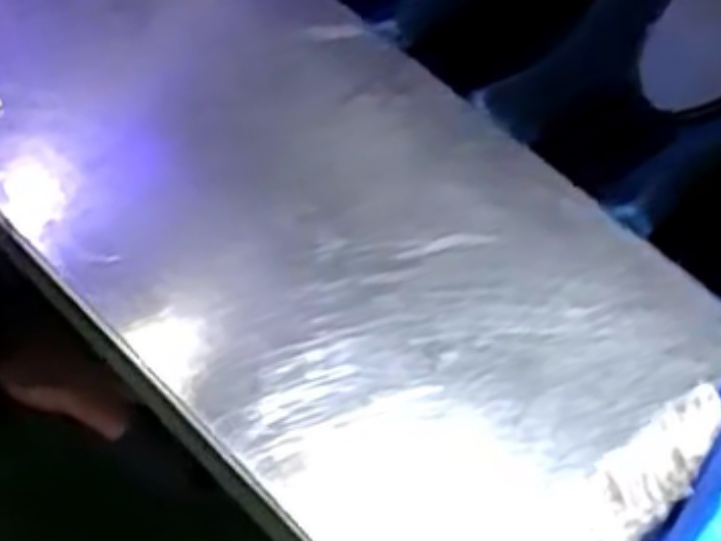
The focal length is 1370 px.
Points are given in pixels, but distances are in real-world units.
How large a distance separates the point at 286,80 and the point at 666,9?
9.84 inches

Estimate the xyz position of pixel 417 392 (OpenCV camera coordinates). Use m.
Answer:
(0.027, 0.058, 0.651)

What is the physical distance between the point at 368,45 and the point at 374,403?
24.6cm

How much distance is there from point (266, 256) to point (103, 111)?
0.139 meters

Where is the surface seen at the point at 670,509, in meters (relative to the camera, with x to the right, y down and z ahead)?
(0.079, 0.061, 0.353)

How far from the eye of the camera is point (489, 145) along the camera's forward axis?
0.749 metres

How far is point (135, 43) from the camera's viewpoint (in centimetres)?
79.1

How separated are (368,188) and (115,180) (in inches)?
5.58

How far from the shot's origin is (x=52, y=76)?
77.9 centimetres

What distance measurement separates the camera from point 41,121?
0.763 metres

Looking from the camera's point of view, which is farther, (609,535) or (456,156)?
(456,156)

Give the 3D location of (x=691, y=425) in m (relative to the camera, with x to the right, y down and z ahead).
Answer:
(0.085, 0.040, 0.357)

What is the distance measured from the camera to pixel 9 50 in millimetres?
794

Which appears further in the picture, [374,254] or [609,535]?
[374,254]

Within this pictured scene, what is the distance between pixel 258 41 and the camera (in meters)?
0.787

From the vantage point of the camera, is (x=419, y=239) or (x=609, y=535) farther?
(x=419, y=239)

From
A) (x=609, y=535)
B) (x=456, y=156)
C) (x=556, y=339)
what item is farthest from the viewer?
(x=456, y=156)

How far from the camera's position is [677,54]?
855 mm

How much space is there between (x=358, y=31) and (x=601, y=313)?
241mm

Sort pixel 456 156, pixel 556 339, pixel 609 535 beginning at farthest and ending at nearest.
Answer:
pixel 456 156 > pixel 556 339 > pixel 609 535

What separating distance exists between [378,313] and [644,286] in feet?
0.432

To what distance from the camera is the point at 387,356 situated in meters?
0.659

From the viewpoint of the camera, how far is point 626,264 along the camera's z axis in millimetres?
696
